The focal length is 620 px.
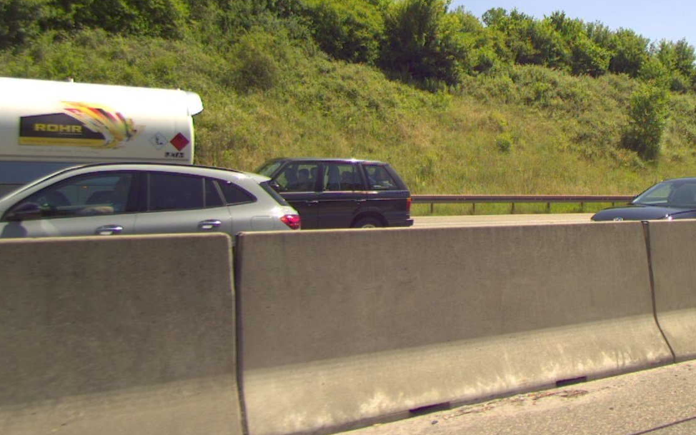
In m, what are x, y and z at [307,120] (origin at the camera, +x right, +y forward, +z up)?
(-1.92, 29.81, 4.50)

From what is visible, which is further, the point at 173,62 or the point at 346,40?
the point at 346,40

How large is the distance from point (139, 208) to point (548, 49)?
45819 millimetres

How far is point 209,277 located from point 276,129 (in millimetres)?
25565

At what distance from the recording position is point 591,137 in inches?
1436

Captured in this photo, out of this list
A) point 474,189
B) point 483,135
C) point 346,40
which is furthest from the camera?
point 346,40

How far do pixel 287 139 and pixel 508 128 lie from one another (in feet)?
46.6

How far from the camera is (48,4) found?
30529 mm

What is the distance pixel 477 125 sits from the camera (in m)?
35.4

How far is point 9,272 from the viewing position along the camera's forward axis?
129 inches

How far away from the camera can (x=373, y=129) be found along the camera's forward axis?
31059 mm

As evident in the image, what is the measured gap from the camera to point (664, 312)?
5.13m

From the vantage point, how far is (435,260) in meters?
4.25

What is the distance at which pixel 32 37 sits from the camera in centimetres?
3045

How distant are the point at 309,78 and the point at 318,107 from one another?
2639 millimetres

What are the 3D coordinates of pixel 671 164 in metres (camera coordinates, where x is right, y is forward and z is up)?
(20.75, 37.18, 3.19)

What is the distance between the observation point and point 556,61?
46014 millimetres

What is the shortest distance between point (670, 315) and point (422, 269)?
2.48 m

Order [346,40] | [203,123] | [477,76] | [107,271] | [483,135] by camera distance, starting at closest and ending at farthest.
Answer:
1. [107,271]
2. [203,123]
3. [483,135]
4. [346,40]
5. [477,76]

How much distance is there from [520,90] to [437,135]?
11.2m

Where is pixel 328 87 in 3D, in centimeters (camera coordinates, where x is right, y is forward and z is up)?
(-100, 3264, 664)

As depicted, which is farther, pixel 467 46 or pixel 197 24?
pixel 467 46

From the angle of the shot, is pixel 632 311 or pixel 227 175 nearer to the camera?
pixel 632 311
